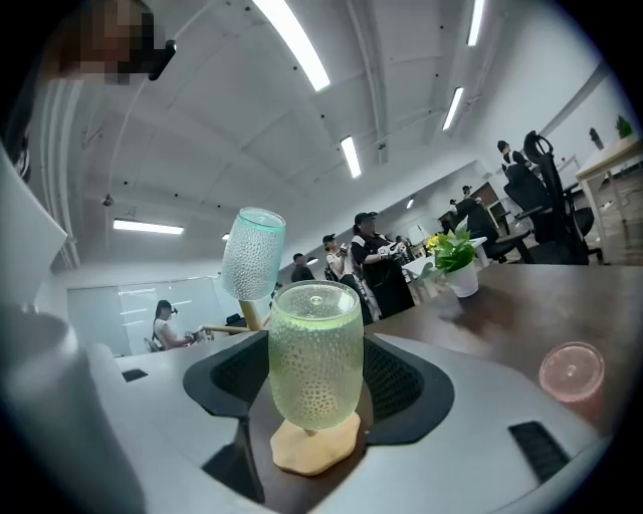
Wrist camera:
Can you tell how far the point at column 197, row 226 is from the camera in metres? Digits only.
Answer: 3.24
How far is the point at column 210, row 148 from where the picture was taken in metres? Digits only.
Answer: 1.89
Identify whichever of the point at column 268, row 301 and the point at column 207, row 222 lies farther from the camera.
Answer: point at column 268, row 301
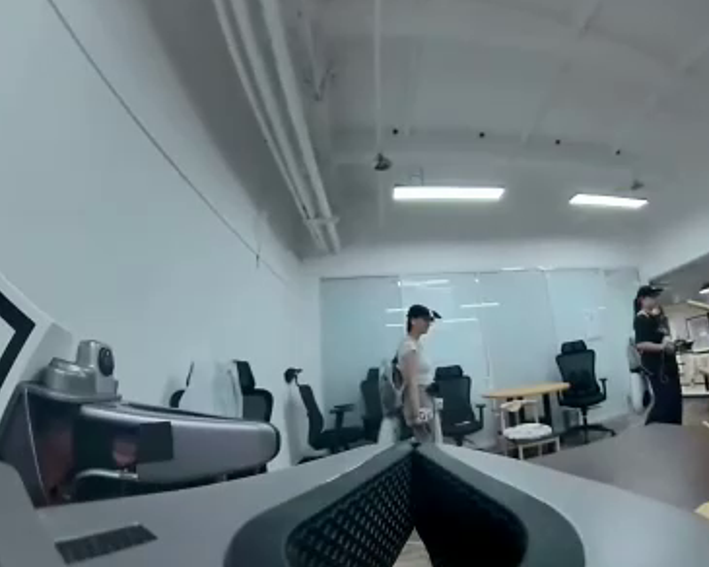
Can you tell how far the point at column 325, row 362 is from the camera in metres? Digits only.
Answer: 3.68
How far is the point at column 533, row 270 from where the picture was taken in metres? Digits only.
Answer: 3.70
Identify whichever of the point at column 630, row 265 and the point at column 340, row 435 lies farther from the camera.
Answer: point at column 630, row 265
